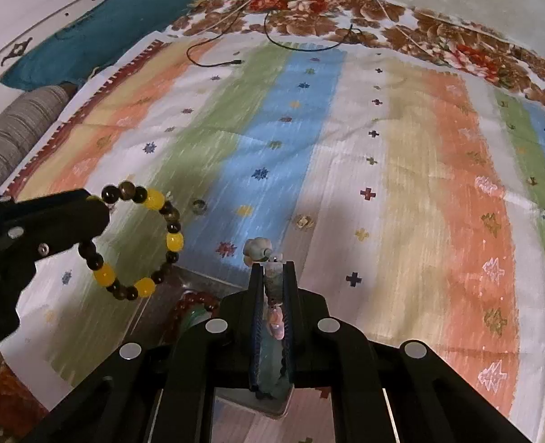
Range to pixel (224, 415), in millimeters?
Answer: 205 millimeters.
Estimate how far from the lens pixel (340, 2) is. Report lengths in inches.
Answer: Close to 26.2 inches.
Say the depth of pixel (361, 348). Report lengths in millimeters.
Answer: 69 millimeters or so.
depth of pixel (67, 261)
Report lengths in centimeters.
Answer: It's about 29.4 centimeters away.
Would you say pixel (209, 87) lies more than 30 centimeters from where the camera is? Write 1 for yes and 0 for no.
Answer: 1
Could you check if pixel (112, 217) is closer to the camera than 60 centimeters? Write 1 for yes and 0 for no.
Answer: 1
